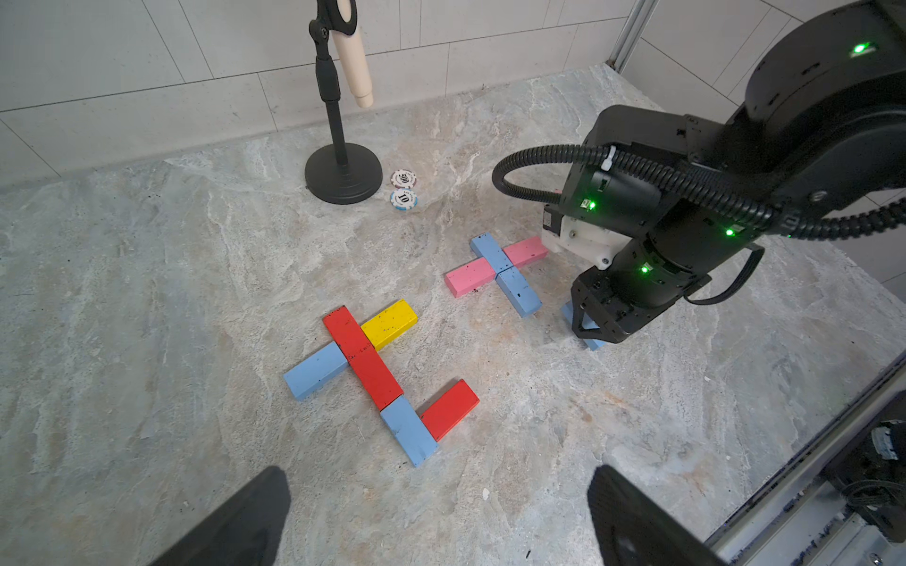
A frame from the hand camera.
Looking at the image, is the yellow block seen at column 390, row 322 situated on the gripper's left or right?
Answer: Hmm, left.
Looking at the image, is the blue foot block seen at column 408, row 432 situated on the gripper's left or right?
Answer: Hmm, left.
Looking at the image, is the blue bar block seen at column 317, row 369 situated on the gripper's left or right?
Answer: Hmm, left.
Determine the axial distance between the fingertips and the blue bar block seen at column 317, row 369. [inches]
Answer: About 8 in, forward only.
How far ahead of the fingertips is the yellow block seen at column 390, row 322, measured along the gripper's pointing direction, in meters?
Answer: 0.25 m more.
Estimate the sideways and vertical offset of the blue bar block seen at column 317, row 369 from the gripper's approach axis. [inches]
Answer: To line the gripper up with the blue bar block seen at column 317, row 369 in its own frame, it should move 5 in left and 5 in down.
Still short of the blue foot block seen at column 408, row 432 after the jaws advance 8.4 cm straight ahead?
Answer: Yes.
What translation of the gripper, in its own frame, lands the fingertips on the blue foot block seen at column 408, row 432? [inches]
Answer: Go 1 in left, 6 in down and 6 in forward.
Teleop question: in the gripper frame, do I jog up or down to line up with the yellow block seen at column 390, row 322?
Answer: For pointing at the yellow block seen at column 390, row 322, the required vertical shift in the gripper's frame is down.
